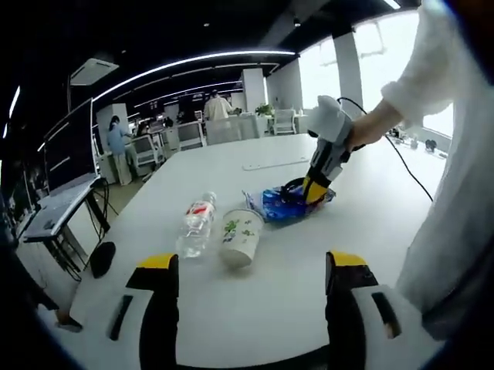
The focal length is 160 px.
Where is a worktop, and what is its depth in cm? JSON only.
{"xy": [324, 231], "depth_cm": 28.4}
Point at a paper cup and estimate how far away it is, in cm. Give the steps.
Position in the image: (241, 237)
Endpoints: (221, 236), (258, 240)
Apparent span = √((258 − 221)² + (240 − 236)²) = 37 px
Real span ≈ 5.7 cm
Depth = focal length × real span ÷ apparent span = 160 × 5.7 ÷ 37 = 24.6 cm
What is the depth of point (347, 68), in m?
2.120
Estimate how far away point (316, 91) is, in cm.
345.4
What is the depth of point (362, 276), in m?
0.065
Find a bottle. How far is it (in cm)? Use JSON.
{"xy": [197, 223], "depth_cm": 27.9}
